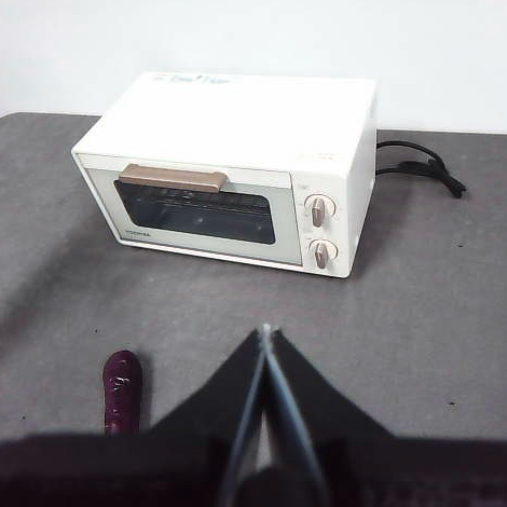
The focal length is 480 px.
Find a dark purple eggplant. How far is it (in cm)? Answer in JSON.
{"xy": [123, 374], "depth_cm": 57.7}
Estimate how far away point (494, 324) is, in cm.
61.1
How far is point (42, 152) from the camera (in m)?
1.00
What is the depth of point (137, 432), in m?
0.56
